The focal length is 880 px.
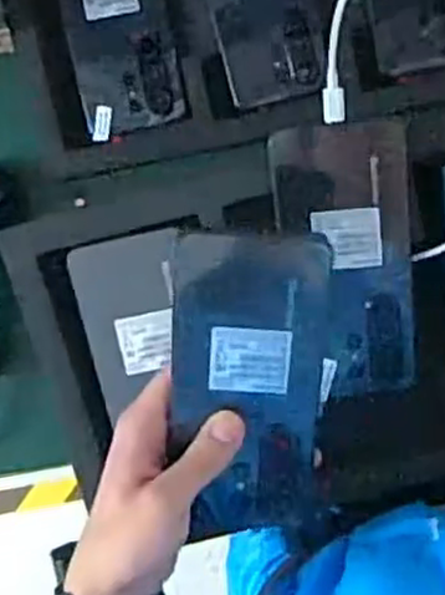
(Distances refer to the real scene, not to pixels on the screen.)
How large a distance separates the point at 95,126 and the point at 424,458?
0.365 meters

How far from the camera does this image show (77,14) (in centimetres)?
70.0

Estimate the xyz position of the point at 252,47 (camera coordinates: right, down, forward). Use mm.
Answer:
(24, -193, 696)

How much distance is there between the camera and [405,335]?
0.547m

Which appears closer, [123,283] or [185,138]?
[123,283]

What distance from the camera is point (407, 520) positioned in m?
0.488

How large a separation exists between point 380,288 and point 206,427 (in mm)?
156

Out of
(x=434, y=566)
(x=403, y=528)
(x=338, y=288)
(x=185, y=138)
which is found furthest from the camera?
(x=185, y=138)

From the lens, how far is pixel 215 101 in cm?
70.0

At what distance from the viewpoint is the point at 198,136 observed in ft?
2.295

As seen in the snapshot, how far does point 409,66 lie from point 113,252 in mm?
302

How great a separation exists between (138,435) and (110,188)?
0.727 ft

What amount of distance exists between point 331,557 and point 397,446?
90 millimetres

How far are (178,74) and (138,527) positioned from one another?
1.263ft

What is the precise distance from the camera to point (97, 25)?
2.296 feet

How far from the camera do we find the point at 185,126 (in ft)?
2.293

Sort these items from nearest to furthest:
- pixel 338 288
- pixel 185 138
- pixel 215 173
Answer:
pixel 338 288, pixel 215 173, pixel 185 138

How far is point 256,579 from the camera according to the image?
626 millimetres

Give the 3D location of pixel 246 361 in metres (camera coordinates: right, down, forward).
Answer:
(0.013, 0.033, 0.450)

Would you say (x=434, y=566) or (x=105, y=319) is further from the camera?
(x=105, y=319)

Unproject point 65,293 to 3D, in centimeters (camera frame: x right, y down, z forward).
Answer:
(-9.6, -0.2, 55.1)

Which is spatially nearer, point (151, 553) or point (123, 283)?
point (151, 553)

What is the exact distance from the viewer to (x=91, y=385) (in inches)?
22.15
